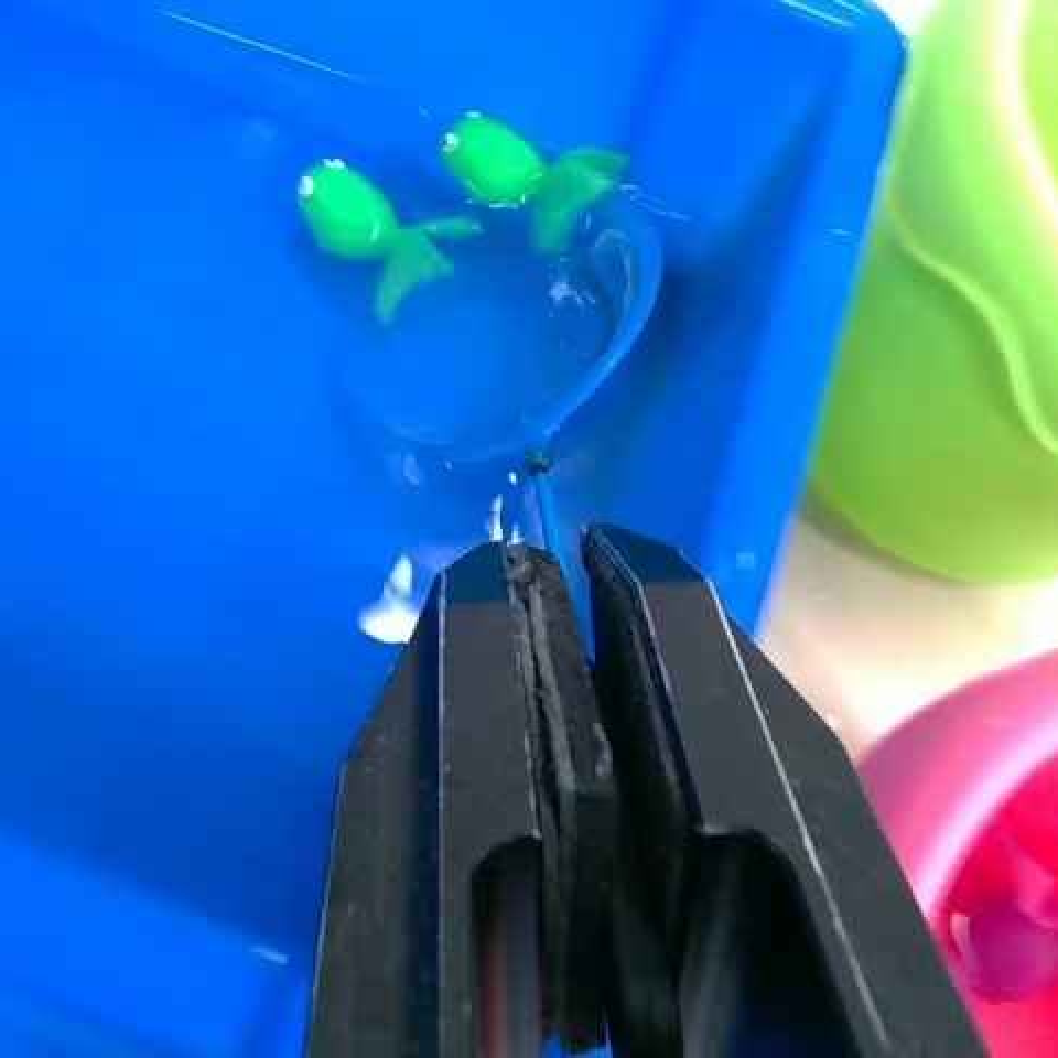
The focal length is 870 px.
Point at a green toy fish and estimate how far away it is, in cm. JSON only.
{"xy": [349, 214], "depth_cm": 18.4}
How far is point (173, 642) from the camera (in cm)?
16.1
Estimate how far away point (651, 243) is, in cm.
17.6
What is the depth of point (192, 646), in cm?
16.1
